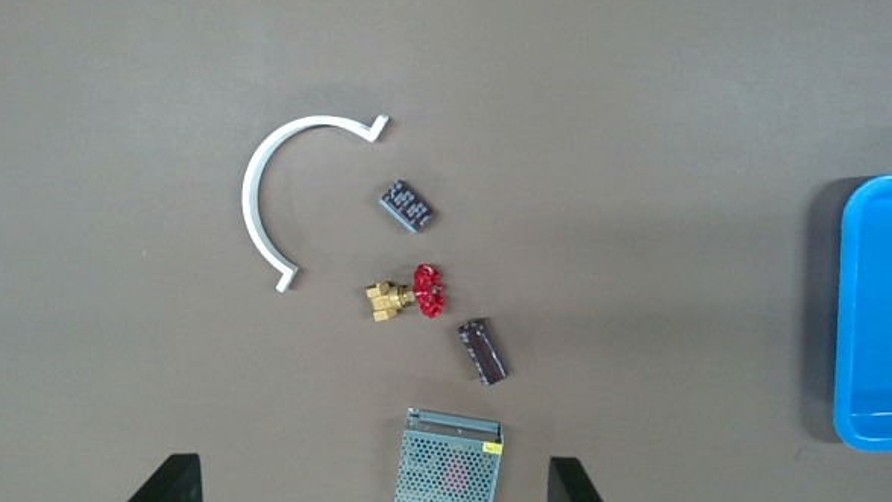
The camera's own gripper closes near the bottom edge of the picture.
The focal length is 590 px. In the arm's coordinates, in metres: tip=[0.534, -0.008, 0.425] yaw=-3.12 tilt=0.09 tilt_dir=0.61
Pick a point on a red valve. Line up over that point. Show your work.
Red valve: at (428, 290)
Where the gripper would land: (431, 274)
Error right in the picture ≈ -0.003 m
Error up in the picture ≈ -0.014 m
Picture right, in the arm's axes = (cos(yaw), sin(yaw)) = (cos(-3.12), sin(-3.12)) = (-1.000, -0.022)
Picture up, in the arm's axes = (-sin(yaw), cos(yaw)) = (0.022, -1.000)
Move = error right × picture right + error up × picture up = -0.003 × (-1.000, -0.022) + (-0.014) × (0.022, -1.000) = (0.003, 0.014) m
New position = tip + move = (0.534, -0.008) + (0.003, 0.014) = (0.537, 0.006) m
Distance to move = √(0.003² + 0.014²) = 0.014 m
Lined up before the move (within 0.02 m)? 0.014 < 0.02, so yes
